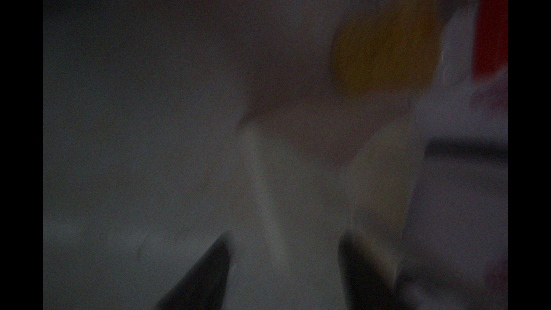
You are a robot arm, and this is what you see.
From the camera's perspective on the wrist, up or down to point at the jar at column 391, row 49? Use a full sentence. In this camera frame, the fingers aim at the jar at column 391, row 49 once they move up.
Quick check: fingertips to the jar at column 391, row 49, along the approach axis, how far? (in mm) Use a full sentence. Only counting the approach direction, the jar at column 391, row 49 is forward of the fingertip plane by 210 millimetres.
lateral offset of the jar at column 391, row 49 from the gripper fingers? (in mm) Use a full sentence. Taken left-right from the claw, the jar at column 391, row 49 is located 149 millimetres right.
